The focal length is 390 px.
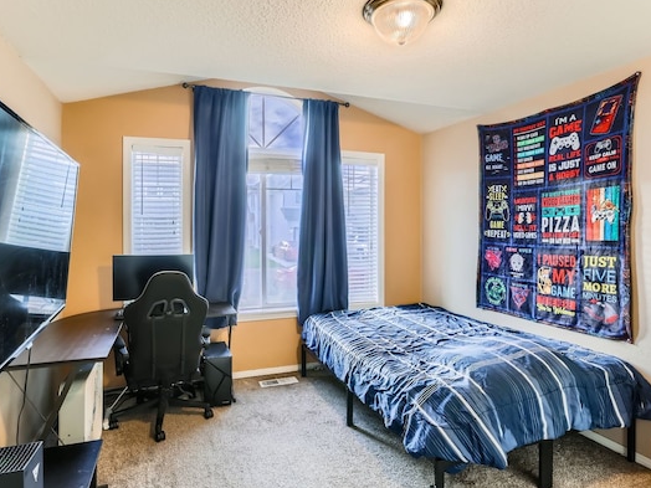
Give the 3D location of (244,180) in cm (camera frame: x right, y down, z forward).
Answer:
(-77, -59, 366)

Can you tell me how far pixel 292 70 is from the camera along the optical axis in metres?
2.56

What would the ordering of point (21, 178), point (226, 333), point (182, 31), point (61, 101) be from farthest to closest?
point (226, 333), point (61, 101), point (182, 31), point (21, 178)

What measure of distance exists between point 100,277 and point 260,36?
244cm

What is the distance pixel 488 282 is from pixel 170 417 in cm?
289

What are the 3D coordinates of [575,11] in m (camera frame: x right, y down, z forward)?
(1.19, -1.11, 1.93)

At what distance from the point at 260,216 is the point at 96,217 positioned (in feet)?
4.76

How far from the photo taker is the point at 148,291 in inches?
105

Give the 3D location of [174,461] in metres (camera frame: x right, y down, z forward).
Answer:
(-0.94, 1.36, 2.42)

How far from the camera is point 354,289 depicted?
426 centimetres

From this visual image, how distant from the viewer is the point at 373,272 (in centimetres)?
433

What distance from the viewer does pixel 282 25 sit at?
200 cm

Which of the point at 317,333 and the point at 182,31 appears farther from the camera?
the point at 317,333

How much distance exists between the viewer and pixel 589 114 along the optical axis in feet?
9.05

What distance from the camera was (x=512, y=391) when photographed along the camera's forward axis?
6.87 feet

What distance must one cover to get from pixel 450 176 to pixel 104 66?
3.16 meters

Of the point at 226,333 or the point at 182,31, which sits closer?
the point at 182,31

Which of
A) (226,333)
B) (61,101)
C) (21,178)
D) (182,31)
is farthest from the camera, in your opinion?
(226,333)

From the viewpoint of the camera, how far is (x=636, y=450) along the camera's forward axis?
254 centimetres

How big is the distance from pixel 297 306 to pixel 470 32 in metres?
2.72

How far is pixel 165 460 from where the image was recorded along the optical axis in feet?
7.98

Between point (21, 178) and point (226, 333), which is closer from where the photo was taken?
point (21, 178)

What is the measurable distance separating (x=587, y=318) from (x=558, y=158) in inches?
45.6
